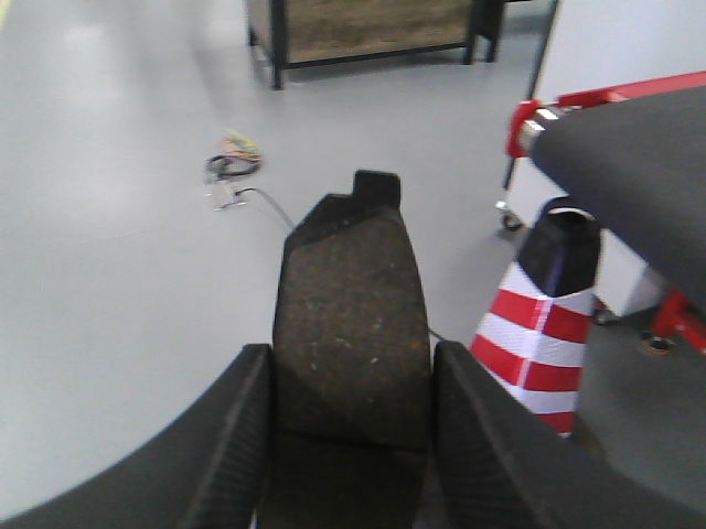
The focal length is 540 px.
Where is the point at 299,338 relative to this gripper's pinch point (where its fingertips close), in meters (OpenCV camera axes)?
(-0.012, -0.010, 0.001)

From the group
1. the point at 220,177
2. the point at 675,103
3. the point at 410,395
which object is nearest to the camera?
the point at 410,395

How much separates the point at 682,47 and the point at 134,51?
270.0cm

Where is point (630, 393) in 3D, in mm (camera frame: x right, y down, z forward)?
(684, 359, 1356)

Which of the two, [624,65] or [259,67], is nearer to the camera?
[624,65]

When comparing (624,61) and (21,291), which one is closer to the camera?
(624,61)

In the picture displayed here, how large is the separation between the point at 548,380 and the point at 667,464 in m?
0.46

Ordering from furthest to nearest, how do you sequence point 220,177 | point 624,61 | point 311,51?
point 311,51 → point 220,177 → point 624,61

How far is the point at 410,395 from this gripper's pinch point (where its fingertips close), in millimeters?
13

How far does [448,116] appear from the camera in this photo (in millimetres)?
2511

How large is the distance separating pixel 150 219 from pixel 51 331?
51.3 centimetres

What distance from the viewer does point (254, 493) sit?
0.10m

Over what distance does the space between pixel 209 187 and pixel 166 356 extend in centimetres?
77.7

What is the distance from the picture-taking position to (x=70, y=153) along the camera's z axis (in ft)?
7.05

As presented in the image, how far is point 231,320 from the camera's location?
1.51m

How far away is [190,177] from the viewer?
204.7cm

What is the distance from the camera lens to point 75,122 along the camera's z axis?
92.17 inches

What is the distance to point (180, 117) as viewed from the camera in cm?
241.8

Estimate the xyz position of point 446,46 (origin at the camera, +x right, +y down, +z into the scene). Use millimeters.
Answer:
(492, -1066, 2884)

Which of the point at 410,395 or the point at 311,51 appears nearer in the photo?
the point at 410,395

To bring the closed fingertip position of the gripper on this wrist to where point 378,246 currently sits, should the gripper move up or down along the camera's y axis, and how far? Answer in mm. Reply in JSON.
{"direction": "up", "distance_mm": 31}

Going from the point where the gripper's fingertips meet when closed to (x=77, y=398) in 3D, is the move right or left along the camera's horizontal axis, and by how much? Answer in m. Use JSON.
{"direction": "left", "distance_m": 0.654}

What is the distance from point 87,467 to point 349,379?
1.28 meters

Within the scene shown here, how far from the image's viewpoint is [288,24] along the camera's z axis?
253.3cm

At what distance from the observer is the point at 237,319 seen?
151.7 cm

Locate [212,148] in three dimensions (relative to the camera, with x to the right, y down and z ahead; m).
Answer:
(-0.571, -0.410, 2.221)

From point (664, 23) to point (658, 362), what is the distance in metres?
0.83
